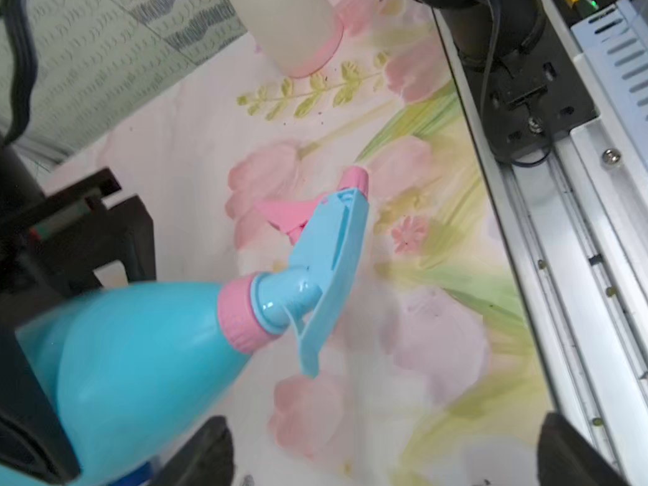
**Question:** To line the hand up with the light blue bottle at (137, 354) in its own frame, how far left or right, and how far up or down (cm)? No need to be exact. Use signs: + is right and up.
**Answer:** (-11, -5)

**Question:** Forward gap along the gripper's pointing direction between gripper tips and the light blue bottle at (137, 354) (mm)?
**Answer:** 72

